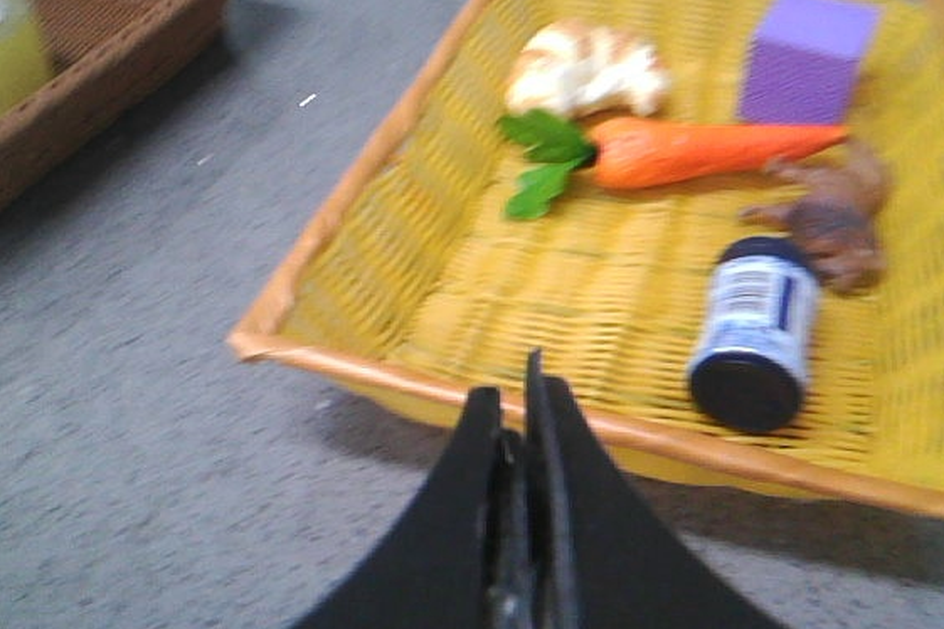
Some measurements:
Prompt: Can you measure the dark bottle at (754, 333) to the orange carrot at (712, 153)? Reply in plain English.
Response: It's about 15.1 centimetres.

Prompt: How long would the dark bottle be if I held it up to a ruler? Reply in plain English.
Response: That's around 8.7 centimetres.

Prompt: Checking: how far is the dark bottle from my camera right now? Reply in plain English.
Response: It's roughly 32.9 centimetres from the lens.

